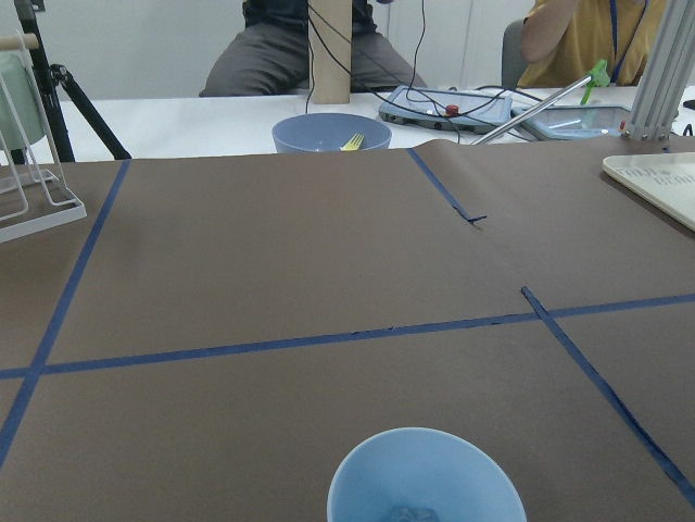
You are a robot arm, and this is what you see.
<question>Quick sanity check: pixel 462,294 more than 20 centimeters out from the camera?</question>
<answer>yep</answer>
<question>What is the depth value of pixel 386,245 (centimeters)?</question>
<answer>52.3 centimeters</answer>
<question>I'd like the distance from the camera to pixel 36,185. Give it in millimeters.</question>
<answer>613 millimeters</answer>
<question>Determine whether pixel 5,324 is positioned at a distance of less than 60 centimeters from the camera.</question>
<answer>yep</answer>
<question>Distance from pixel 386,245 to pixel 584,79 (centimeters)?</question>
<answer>99.9 centimeters</answer>
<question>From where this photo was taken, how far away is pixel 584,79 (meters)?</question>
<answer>1.241 meters</answer>
